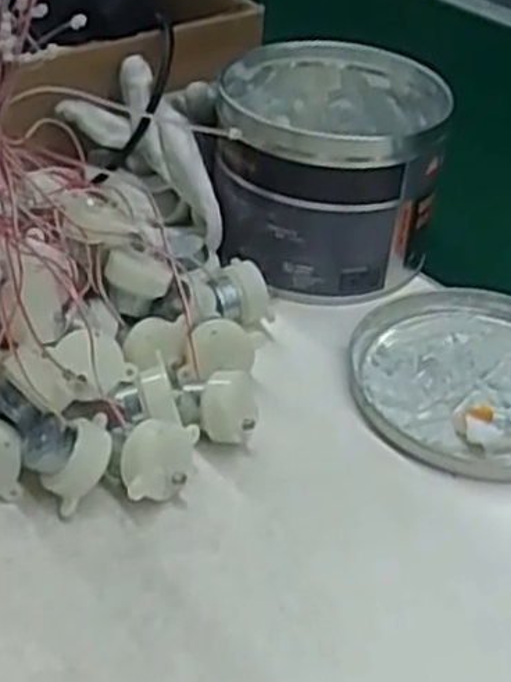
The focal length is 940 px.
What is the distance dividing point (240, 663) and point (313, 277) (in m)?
0.22

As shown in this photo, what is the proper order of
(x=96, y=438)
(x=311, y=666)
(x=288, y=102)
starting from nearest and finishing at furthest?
(x=311, y=666)
(x=96, y=438)
(x=288, y=102)

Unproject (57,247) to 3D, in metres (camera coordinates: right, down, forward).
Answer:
(-0.093, -0.044, 0.443)

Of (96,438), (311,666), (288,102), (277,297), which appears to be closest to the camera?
(311,666)

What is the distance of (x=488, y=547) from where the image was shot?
399 millimetres

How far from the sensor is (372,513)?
41.4 cm

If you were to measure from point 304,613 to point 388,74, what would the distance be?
0.33 metres

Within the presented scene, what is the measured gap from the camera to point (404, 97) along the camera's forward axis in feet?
1.83

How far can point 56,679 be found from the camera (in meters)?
0.34

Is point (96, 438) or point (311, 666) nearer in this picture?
point (311, 666)

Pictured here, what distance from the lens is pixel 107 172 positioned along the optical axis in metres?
0.52

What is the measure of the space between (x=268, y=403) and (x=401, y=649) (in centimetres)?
13.6

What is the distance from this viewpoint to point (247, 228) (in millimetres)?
513

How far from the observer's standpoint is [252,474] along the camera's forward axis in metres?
0.42

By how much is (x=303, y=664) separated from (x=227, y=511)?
0.244 ft

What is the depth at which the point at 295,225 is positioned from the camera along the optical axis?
49.6cm

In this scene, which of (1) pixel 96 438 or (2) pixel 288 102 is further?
(2) pixel 288 102

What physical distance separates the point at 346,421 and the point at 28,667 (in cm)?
18.0

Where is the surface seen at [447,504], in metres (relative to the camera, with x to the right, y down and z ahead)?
(0.084, 0.071, 0.416)

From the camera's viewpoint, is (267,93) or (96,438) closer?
(96,438)

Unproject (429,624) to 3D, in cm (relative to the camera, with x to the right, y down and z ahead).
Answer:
(6.7, 10.9, 36.9)

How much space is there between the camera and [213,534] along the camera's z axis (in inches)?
15.50

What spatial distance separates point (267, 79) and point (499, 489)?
0.921ft
